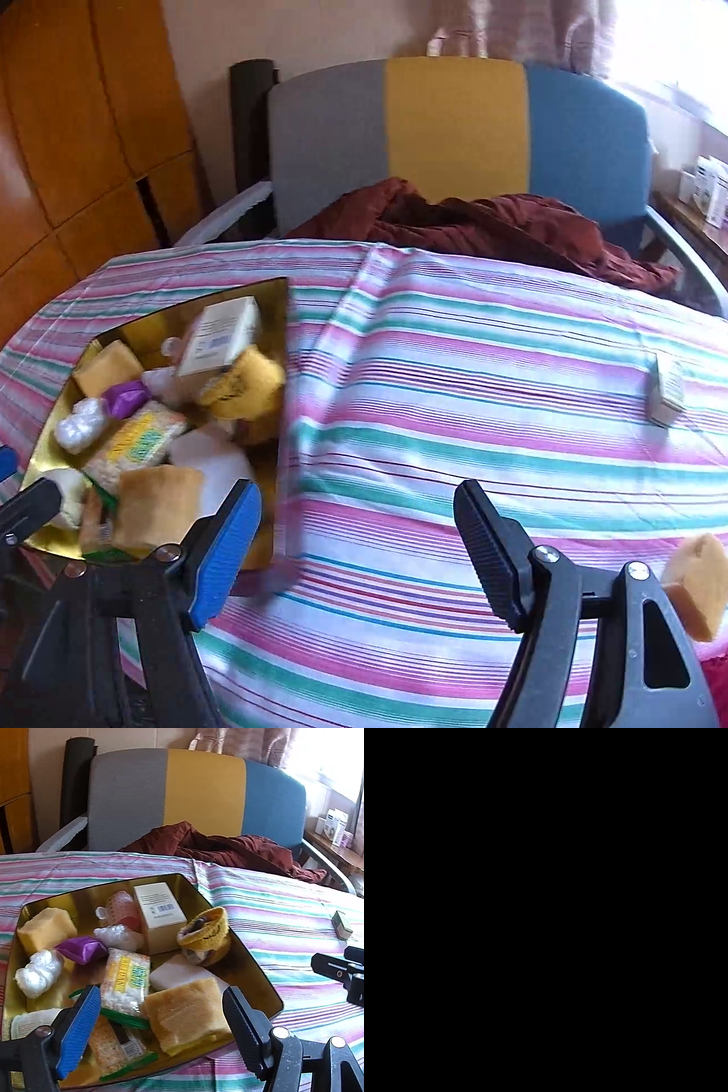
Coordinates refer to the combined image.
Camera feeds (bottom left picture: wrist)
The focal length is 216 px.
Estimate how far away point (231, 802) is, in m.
0.845
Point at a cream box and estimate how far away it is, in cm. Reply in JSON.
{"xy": [160, 917], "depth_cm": 27.6}
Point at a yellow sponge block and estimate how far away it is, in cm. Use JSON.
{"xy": [46, 928], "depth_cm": 26.3}
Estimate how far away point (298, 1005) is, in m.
0.237
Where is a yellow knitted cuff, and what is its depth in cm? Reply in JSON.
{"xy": [205, 931], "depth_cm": 23.7}
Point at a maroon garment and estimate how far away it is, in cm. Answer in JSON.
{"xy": [218, 850], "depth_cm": 62.6}
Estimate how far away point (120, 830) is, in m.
0.949
